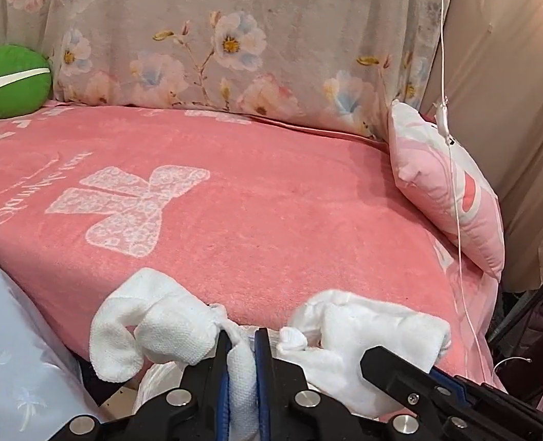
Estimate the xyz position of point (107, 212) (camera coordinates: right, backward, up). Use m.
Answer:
(-0.246, -0.434, 0.017)

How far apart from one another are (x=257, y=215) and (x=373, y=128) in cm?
55.5

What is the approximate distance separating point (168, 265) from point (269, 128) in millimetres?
578

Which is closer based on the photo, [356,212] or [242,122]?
[356,212]

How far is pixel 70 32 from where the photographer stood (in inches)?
29.67

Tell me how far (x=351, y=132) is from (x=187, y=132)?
459mm

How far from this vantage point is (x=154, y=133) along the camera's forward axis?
71.6cm

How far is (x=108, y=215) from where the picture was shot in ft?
1.41

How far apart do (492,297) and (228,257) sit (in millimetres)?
716

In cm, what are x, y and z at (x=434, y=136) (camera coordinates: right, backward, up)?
(35.2, -60.4, 18.7)

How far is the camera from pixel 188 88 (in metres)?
0.88

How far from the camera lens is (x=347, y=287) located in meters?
0.41

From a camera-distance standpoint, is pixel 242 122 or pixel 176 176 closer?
pixel 176 176

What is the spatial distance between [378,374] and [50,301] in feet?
1.55

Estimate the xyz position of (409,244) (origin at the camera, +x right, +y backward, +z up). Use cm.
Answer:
(24.2, -51.5, -3.7)

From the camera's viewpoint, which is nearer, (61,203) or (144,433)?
(144,433)

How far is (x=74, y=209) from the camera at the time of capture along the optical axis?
0.42 metres

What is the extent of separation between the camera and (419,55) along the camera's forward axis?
0.69 meters

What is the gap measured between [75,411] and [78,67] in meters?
1.04

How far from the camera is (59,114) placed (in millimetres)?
796

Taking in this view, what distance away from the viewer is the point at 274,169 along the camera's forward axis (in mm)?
647

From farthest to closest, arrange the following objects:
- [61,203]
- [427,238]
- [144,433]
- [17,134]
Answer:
[17,134]
[427,238]
[61,203]
[144,433]

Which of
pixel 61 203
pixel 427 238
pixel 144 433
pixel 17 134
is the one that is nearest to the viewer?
pixel 144 433
